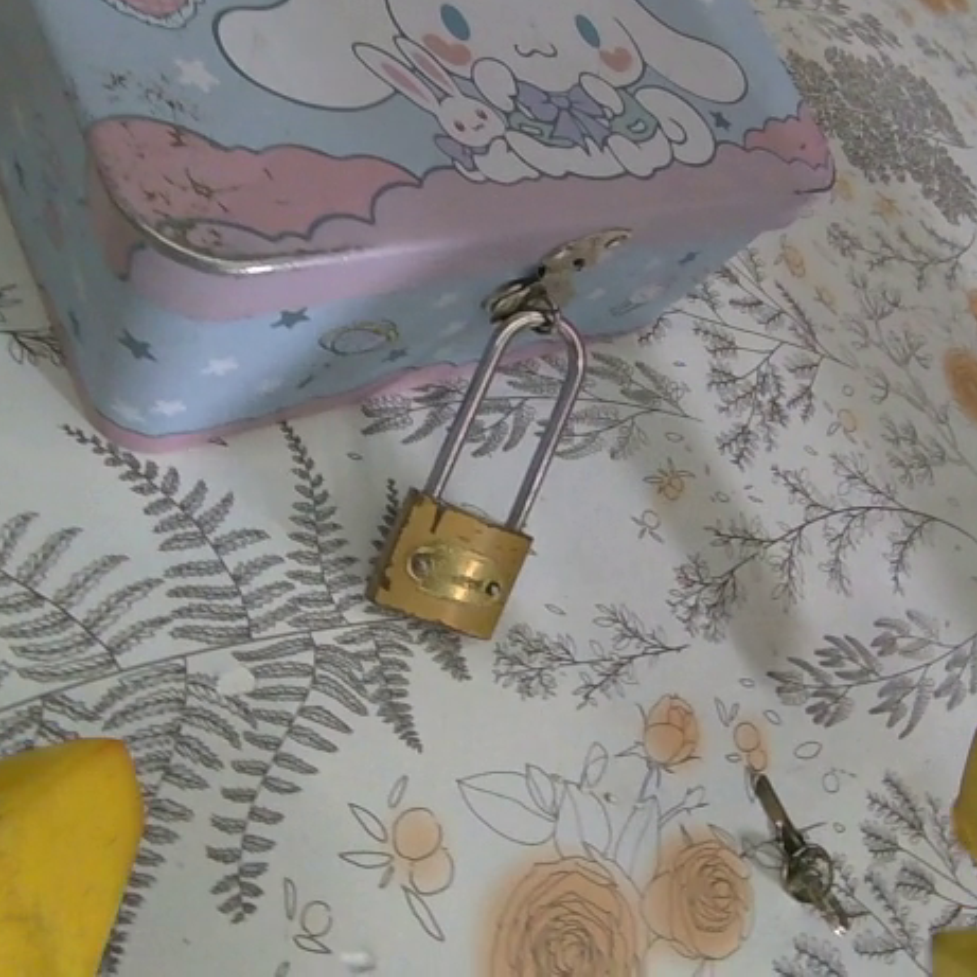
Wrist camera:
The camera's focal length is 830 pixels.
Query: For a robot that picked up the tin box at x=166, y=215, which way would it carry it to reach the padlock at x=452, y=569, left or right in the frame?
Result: Right
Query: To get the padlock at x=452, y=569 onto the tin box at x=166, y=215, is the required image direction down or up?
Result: Up
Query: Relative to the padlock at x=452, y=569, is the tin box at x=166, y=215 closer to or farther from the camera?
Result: Closer
